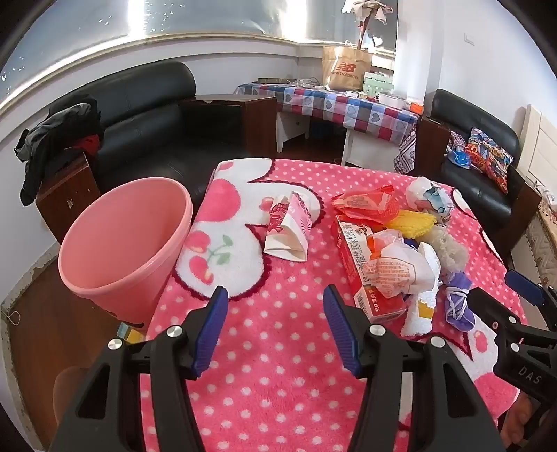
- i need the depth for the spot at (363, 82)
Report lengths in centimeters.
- 116.8 centimeters
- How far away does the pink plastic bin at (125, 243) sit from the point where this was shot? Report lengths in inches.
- 13.3 inches
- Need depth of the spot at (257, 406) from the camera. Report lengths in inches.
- 5.1 inches
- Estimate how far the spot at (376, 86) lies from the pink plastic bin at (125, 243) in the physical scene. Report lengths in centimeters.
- 161.5 centimeters
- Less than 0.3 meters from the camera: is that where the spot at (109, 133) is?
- no
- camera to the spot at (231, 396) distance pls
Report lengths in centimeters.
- 13.5 centimeters
